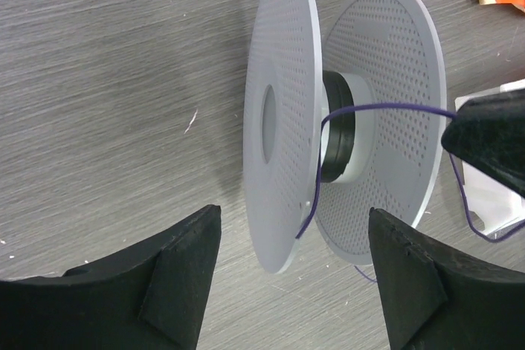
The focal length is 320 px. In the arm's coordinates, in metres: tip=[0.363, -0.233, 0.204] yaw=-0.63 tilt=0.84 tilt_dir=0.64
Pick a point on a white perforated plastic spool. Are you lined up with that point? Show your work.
White perforated plastic spool: at (381, 44)
Going straight down, the gripper lands at: (291, 210)
Gap right in the picture ≈ 0.072 m
Gap up in the picture ≈ 0.095 m
Picture right, in the arm's axes = (cos(yaw), sin(yaw)) = (cos(-0.63), sin(-0.63)) = (0.808, -0.589)
Picture up, in the arm's axes = (-sin(yaw), cos(yaw)) = (0.589, 0.808)
Move = gap right × picture right + gap up × picture up = 0.072 × (0.808, -0.589) + 0.095 × (0.589, 0.808) = (0.114, 0.034) m
Goal = tip + move = (0.363, -0.233) + (0.114, 0.034) = (0.477, -0.199) m
Distance to move = √(0.114² + 0.034²) = 0.119 m
Lined up (within 0.02 m)? 0.119 ≥ 0.02, so no
